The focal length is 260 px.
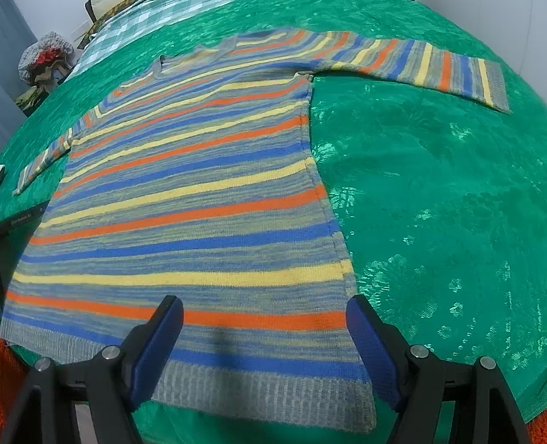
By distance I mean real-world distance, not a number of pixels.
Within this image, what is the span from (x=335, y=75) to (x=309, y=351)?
27.0cm

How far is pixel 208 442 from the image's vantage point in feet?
0.35

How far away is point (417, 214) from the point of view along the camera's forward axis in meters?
0.15

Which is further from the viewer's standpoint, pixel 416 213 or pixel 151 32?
pixel 151 32

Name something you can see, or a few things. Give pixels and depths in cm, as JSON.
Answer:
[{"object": "striped sweater", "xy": [192, 201], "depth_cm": 19.7}, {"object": "hem", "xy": [259, 396], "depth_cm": 11.6}]

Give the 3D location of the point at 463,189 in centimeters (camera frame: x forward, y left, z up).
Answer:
(14.8, -13.5, 2.4)

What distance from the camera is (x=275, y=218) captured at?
0.17 meters

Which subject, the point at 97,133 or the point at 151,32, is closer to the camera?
the point at 97,133

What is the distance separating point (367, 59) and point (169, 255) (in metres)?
0.30

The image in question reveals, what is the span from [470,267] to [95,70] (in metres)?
1.22

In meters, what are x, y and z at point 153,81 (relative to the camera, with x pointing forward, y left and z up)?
(0.375, 0.206, 0.247)

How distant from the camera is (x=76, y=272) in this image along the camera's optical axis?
18.6cm

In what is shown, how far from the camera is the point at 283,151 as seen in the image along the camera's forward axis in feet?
0.67

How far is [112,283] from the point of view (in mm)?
172

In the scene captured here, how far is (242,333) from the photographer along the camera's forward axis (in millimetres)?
136

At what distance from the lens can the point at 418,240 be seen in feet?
0.46

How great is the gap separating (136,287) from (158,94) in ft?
1.01

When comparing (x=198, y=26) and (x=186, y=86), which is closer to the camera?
(x=186, y=86)
